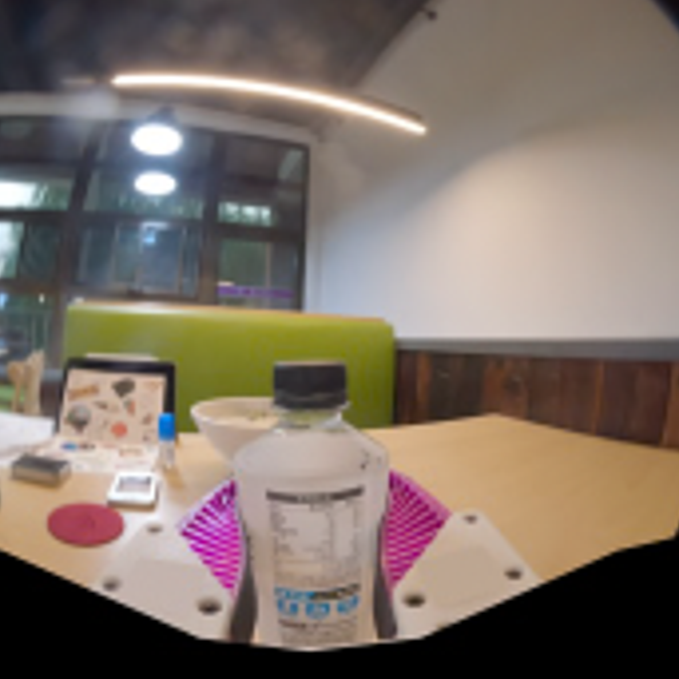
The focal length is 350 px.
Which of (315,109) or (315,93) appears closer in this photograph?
(315,93)

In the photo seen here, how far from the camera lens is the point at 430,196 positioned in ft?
5.41

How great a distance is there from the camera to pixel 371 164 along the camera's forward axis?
2209 millimetres

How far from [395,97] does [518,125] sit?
44.46 inches

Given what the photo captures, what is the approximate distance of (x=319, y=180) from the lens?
3.11 metres

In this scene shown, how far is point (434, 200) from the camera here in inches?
63.80

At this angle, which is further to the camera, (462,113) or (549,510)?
(462,113)

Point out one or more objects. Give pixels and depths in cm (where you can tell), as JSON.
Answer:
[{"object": "light wooden table", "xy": [542, 482], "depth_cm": 42.5}, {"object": "pale bowl", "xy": [236, 422]}, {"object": "water bottle", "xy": [311, 502]}]

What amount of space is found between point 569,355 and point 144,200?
3.32 m

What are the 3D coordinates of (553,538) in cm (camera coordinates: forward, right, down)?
(26.6, 23.5, 21.1)

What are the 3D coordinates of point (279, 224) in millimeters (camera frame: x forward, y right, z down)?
(3349, -591, -1169)

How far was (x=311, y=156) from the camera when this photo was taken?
3347mm

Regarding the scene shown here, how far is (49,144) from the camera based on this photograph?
6.505 ft

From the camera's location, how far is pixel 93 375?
0.55 meters

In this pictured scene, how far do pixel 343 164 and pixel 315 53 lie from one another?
1.01m

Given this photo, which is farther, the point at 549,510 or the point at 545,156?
the point at 545,156

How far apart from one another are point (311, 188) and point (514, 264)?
2.64m

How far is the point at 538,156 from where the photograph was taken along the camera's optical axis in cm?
101.7
